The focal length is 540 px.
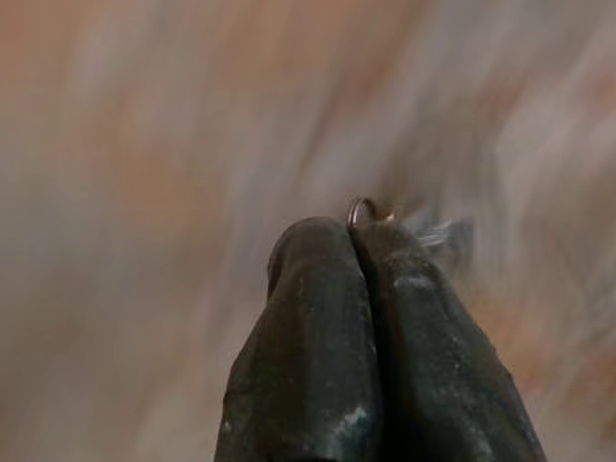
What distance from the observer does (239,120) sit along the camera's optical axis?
0.17 m

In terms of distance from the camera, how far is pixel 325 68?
0.17m

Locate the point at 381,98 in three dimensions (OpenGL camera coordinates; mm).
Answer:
(26, 48, -191)

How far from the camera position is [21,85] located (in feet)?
0.44

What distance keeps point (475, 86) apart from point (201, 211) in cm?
11.6

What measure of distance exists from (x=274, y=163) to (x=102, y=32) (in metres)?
0.07

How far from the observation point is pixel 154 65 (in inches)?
5.80

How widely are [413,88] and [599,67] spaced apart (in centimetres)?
9.8

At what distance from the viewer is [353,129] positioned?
0.19 m

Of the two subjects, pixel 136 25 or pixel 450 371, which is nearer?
pixel 450 371

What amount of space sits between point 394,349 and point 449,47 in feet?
0.51

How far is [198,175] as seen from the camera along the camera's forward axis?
176 millimetres

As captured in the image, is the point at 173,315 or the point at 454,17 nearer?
the point at 454,17

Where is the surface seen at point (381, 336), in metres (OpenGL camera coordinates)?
(0.009, -0.013, -0.065)

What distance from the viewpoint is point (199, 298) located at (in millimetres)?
212

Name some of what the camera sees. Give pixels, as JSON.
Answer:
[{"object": "thin key ring", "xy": [364, 210]}]

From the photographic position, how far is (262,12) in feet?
0.50

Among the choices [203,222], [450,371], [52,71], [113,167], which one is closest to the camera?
[450,371]
